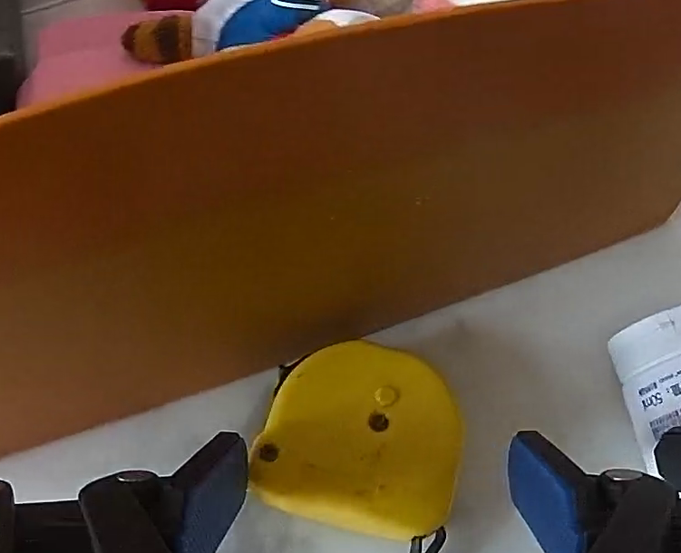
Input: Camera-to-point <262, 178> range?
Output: Roughly 12.9 cm.
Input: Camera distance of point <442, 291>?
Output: Roughly 20.6 cm.
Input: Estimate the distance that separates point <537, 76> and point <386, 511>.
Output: Roughly 10.8 cm.
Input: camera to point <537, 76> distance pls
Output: Roughly 13.6 cm.
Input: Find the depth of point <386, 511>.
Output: Roughly 16.1 cm.
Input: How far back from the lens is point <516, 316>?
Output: Roughly 21.8 cm.
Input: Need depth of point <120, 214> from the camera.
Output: Roughly 12.0 cm.
